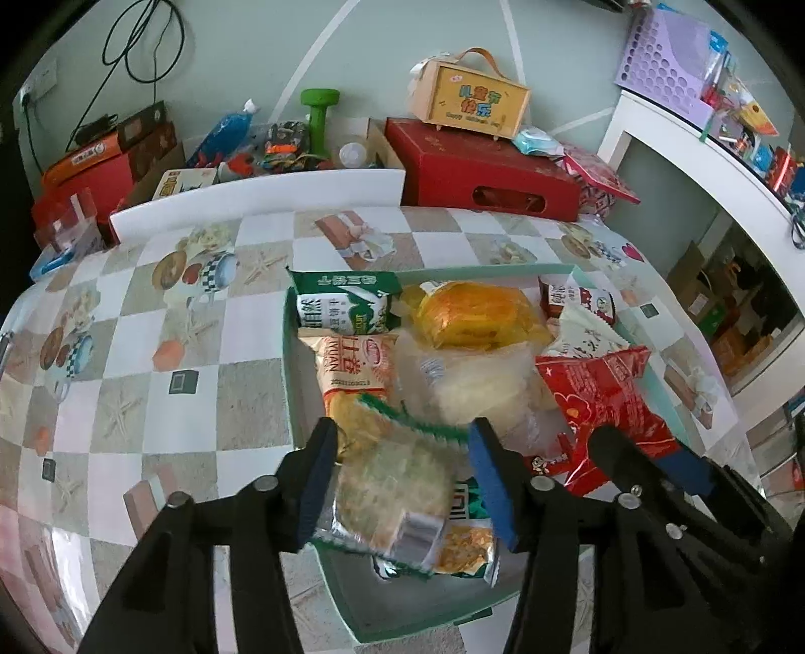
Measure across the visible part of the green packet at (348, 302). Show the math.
True span ≈ 6.5 cm
Edge pixels: (296, 301), (391, 304)
Span in pixels = √((391 − 296)² + (304 − 301)²) = 95 px
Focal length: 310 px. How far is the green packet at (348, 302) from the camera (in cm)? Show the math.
Depth = focal length × true span ÷ span in pixels = 310 × 6.5 ÷ 95 = 21.2 cm
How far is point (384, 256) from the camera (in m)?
0.291
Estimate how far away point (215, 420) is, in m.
0.178
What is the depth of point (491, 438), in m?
0.103
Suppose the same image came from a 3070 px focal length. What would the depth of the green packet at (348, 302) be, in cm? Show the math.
Depth = focal length × true span ÷ span in pixels = 3070 × 6.5 ÷ 95 = 210.1 cm
